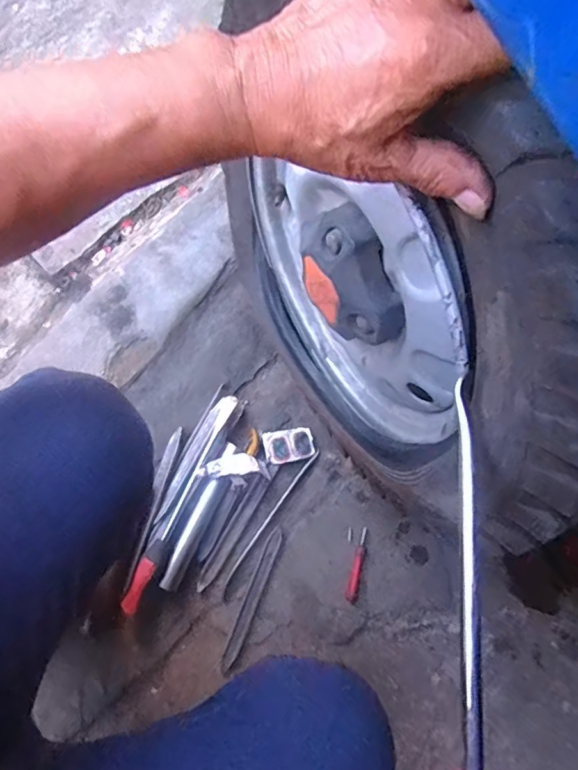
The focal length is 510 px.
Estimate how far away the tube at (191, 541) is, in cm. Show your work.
Opposite edges: (221, 476), (164, 589)
Physical size across the view: about 16.4 cm
Size in the image = sqrt((221 - 164)^2 + (589 - 476)^2) = 127 px
Depth = focal length * physical size / size in the image = 510 * 16.4 / 127 = 65.9 cm
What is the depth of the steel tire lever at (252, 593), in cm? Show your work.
Opposite edges: (280, 528), (223, 675)
Physical size across the view: about 20.5 cm
Size in the image = sqrt((280 - 223)^2 + (675 - 528)^2) = 158 px
Depth = focal length * physical size / size in the image = 510 * 20.5 / 158 = 66.2 cm
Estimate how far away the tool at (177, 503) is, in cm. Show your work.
Opposite edges: (232, 395), (121, 612)
Physical size across the view: about 31.6 cm
Size in the image = sqrt((232 - 121)^2 + (612 - 395)^2) = 244 px
Depth = focal length * physical size / size in the image = 510 * 31.6 / 244 = 66.0 cm
